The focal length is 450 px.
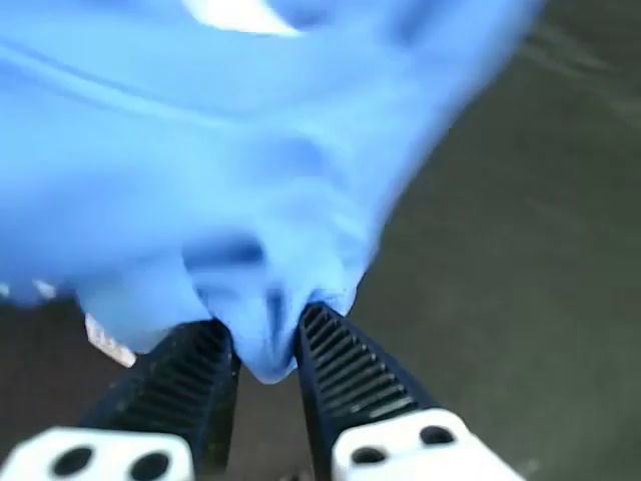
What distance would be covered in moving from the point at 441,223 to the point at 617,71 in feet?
0.249

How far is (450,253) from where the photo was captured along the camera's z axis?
0.613 feet

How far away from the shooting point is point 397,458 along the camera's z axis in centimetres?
7.4

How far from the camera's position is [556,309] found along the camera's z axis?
202 millimetres

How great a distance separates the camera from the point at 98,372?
210 millimetres

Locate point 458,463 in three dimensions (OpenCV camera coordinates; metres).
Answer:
(0.024, 0.036, 0.073)

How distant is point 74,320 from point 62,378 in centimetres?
3.7

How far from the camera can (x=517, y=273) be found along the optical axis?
0.193 meters

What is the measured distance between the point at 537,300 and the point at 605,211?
1.82 inches

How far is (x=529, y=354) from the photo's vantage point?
213 millimetres

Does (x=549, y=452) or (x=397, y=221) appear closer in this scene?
(x=397, y=221)

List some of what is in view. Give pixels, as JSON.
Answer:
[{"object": "white label", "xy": [108, 344]}, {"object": "blue shirt", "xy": [201, 150]}]

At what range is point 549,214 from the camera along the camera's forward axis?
0.179 m

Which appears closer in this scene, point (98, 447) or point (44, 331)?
point (98, 447)

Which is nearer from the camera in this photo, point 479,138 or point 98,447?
point 98,447

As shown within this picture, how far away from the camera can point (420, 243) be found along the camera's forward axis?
184mm

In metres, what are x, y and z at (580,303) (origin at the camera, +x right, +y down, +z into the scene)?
(0.118, 0.030, 0.200)

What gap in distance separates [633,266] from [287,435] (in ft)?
0.592
